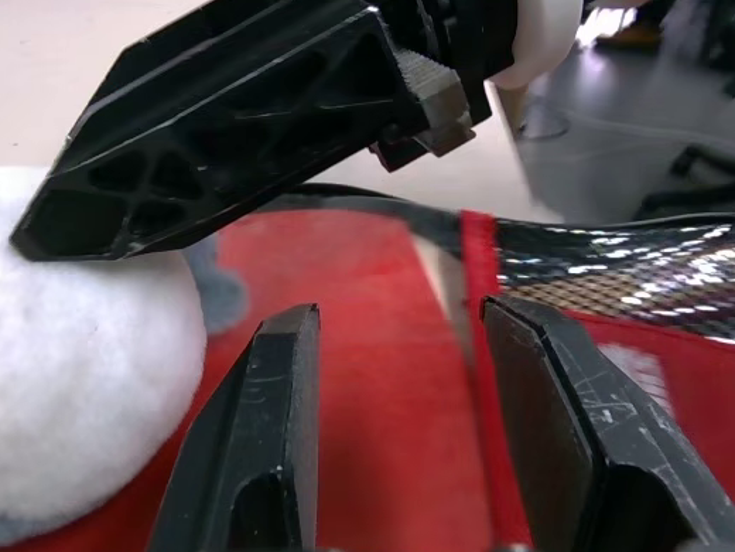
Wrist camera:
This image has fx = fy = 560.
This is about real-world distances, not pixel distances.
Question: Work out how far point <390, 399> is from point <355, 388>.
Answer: Approximately 0.011 m.

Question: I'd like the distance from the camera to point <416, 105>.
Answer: Approximately 0.096 m.

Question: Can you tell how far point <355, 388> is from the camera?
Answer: Approximately 0.161 m.

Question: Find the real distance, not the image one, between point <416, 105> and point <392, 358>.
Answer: Approximately 0.091 m.

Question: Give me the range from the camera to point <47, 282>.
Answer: Approximately 0.091 m.

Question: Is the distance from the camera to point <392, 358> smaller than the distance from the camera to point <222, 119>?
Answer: No.

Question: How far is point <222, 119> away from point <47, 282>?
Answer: Approximately 0.041 m.

